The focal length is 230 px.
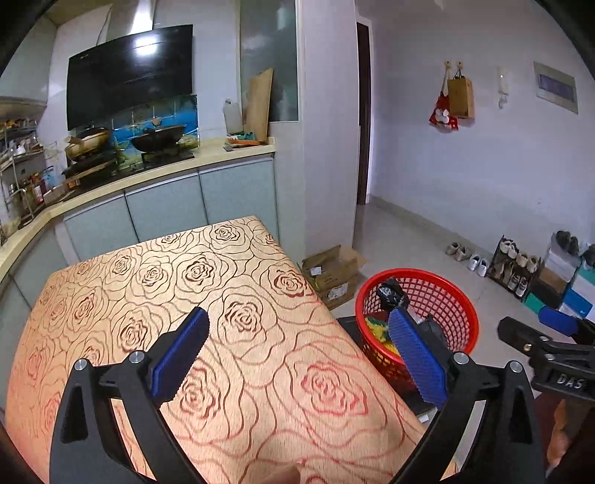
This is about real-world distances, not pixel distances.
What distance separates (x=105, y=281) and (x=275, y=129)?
0.964m

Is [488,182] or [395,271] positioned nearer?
[395,271]

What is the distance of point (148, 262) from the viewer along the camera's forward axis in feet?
1.351

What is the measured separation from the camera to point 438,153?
157.0cm

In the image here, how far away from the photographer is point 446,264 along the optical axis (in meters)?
1.462

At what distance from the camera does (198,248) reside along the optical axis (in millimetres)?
457

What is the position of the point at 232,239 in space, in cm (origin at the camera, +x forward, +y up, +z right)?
(48.5, 1.7, -14.1)

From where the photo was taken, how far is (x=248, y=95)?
1.105 meters

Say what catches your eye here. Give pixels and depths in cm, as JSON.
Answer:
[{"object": "table", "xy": [156, 298], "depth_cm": 32.3}]

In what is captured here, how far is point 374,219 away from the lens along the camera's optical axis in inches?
82.28

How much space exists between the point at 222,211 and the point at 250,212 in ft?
0.485

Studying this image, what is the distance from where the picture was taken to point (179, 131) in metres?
0.971

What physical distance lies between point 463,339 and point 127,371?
1.299 feet

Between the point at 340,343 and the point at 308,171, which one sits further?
the point at 308,171

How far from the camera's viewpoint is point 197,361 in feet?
0.771

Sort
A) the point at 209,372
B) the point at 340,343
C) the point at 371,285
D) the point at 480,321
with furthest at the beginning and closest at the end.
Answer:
the point at 480,321 > the point at 371,285 > the point at 340,343 > the point at 209,372

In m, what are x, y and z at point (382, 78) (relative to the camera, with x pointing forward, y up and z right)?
(1.682, 1.652, 0.839)

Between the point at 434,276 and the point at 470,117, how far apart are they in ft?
5.376
